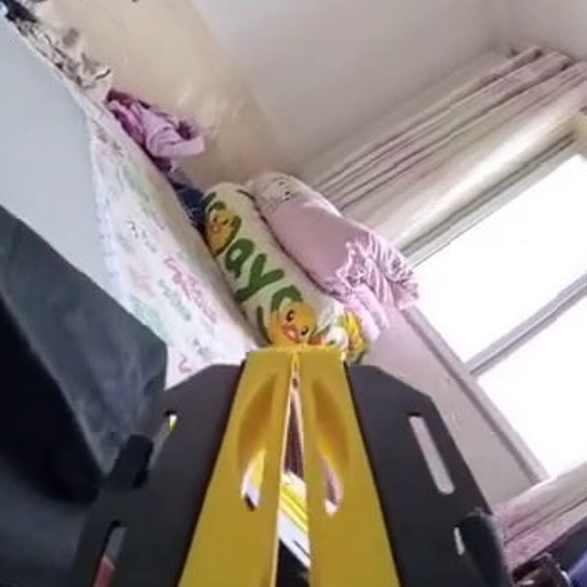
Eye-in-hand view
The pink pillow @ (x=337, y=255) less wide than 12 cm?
Nope.
